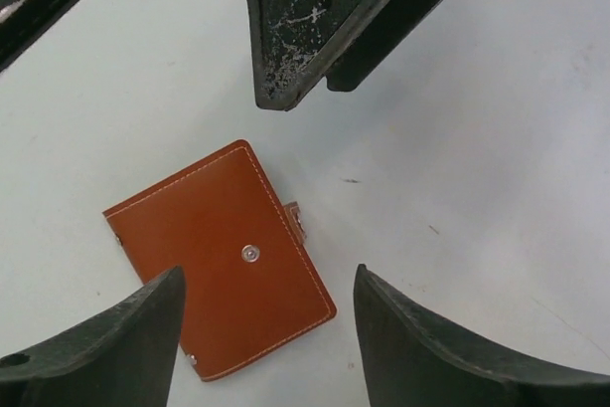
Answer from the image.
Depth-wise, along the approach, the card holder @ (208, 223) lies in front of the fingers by 5 centimetres.
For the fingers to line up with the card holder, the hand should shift 3 centimetres left.
